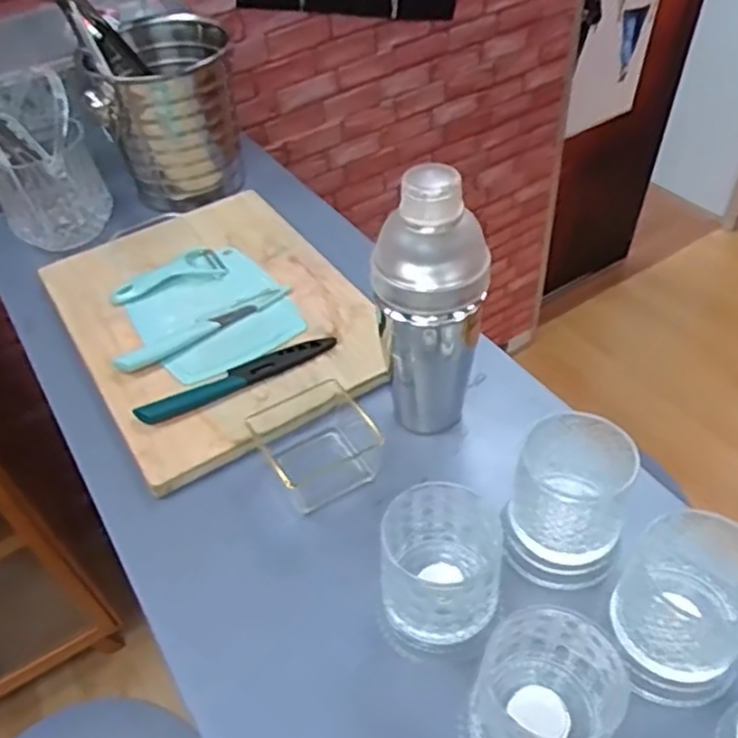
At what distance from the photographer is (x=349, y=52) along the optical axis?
131.9 cm

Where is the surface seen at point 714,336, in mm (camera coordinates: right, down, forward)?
(956, -86, 1960)

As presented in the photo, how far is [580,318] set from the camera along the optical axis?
2008mm

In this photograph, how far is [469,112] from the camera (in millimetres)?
1548

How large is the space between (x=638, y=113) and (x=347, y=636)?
6.285 feet

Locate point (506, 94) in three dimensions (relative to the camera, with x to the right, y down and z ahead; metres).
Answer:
(0.302, -0.601, 1.575)

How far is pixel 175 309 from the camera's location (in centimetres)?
70.7

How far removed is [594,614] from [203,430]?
0.342 metres

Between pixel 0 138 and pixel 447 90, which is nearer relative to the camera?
pixel 0 138

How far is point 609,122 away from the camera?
6.432 feet

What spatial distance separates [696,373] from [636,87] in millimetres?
786

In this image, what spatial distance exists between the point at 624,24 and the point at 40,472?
167.9 centimetres

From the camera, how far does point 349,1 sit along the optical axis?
4.163 feet

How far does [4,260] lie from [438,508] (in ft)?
2.036

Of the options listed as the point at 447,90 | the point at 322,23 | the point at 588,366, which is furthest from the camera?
the point at 588,366

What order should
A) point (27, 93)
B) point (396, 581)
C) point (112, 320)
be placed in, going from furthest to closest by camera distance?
point (27, 93) > point (112, 320) > point (396, 581)

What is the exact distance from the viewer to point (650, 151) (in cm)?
214.1

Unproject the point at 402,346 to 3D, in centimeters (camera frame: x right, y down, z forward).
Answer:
(2.6, -1.7, 56.5)

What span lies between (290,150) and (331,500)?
932 mm

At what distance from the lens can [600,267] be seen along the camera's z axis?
91.34 inches

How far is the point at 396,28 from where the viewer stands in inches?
52.93

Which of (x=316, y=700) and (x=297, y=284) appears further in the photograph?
(x=297, y=284)

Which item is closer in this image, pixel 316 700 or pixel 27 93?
pixel 316 700
